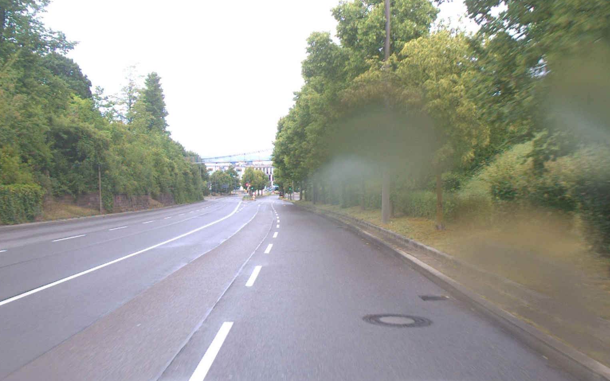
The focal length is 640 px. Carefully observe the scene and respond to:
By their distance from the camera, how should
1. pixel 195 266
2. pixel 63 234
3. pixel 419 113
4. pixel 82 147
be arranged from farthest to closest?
1. pixel 82 147
2. pixel 63 234
3. pixel 419 113
4. pixel 195 266

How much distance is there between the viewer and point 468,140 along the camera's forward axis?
636 inches

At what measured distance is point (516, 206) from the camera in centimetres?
1415

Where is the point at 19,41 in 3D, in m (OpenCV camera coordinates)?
(-14.40, -7.17, 32.63)

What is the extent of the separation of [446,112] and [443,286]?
6259mm

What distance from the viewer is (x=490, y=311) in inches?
327

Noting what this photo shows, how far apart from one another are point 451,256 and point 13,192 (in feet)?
64.4

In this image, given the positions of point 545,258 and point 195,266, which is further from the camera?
point 195,266

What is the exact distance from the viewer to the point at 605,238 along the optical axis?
9.61 metres

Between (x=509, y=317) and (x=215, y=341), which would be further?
(x=509, y=317)

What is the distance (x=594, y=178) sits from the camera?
32.1 feet

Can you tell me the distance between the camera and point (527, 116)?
7.85 metres

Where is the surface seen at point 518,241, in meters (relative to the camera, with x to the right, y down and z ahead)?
(4.38, 0.99, 13.15)

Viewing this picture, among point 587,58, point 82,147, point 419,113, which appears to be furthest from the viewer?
point 82,147

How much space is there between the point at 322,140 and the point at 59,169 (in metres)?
15.1

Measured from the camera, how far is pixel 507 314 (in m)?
7.71

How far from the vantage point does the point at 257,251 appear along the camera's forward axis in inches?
672

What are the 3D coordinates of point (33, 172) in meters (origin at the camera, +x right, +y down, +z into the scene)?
(-13.61, -0.87, 32.42)

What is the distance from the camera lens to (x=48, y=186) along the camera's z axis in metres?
31.5

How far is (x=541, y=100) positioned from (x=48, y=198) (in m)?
32.0

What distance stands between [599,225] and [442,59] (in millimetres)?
8023

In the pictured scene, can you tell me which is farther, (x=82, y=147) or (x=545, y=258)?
(x=82, y=147)

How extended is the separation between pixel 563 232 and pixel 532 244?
673 millimetres
